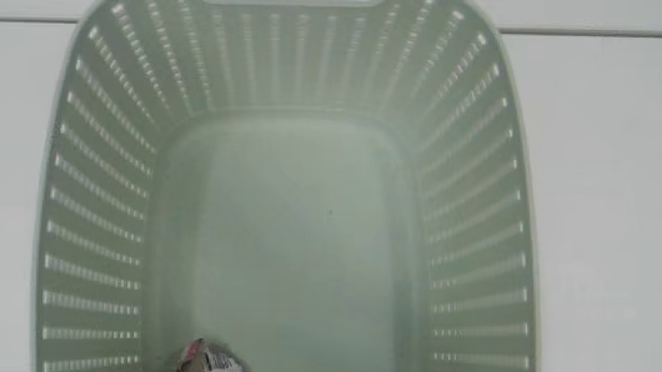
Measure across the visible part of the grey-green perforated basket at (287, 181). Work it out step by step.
Physical size ≈ 15.9 cm
Edges: (36, 299), (533, 299)
Size in the image = 533 - 36 = 497 px
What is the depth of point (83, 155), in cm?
21.9
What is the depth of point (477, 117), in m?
0.23
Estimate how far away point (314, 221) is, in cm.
28.7
